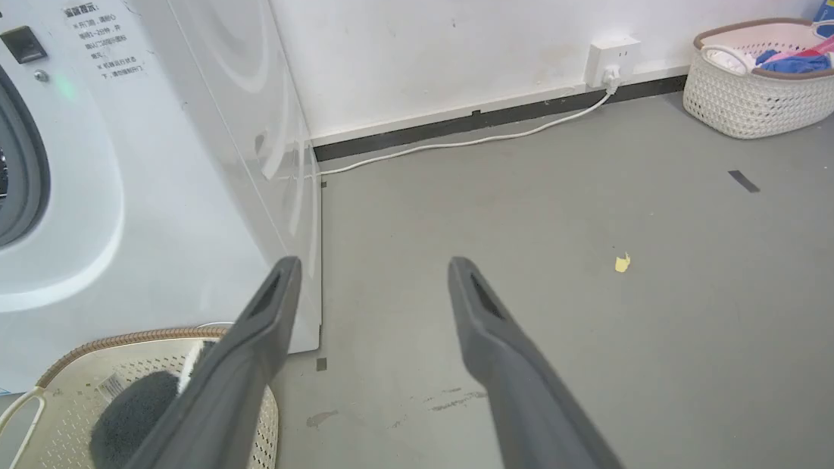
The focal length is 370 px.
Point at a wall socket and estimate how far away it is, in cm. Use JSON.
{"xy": [610, 51], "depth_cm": 76.3}
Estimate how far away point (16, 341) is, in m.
0.476
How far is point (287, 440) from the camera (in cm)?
50.2
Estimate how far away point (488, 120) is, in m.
0.867
